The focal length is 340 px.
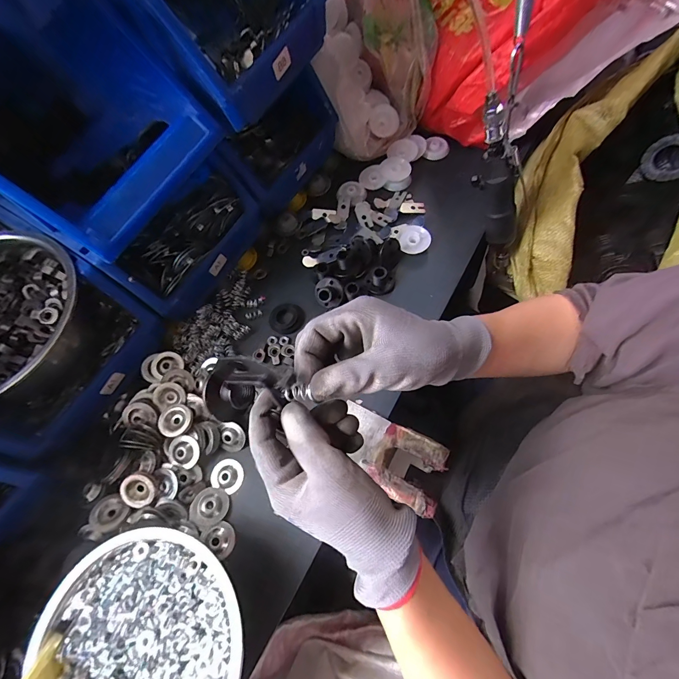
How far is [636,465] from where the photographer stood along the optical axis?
0.227 meters

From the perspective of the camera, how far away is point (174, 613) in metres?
0.308

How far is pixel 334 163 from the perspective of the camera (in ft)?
1.979

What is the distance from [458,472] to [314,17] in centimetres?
59.9

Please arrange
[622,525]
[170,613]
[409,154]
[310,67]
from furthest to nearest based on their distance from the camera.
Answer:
1. [409,154]
2. [310,67]
3. [170,613]
4. [622,525]

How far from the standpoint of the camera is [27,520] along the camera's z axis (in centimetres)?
36.9

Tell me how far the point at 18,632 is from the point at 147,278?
38.5 cm

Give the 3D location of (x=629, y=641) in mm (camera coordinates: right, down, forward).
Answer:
(157, 163, 183)

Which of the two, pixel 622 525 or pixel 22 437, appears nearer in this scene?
pixel 622 525

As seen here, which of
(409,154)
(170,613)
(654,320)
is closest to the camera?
(654,320)

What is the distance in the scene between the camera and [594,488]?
24.2 cm

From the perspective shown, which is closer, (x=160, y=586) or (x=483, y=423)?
(x=160, y=586)

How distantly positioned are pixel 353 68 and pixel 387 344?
57.1 cm

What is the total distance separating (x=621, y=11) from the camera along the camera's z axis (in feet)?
1.572

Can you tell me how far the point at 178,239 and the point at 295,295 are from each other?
0.166 meters

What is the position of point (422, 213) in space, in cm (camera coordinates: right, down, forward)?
(13.0, -19.7, 53.0)

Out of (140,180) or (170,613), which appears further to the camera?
(140,180)

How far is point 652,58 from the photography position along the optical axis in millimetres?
489

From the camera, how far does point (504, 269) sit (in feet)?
1.794

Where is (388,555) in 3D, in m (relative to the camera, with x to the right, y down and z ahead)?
(0.031, 0.139, 0.217)

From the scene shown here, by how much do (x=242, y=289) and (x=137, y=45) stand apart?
0.276 m

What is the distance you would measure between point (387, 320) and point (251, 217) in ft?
1.115

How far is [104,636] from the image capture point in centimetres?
30.6
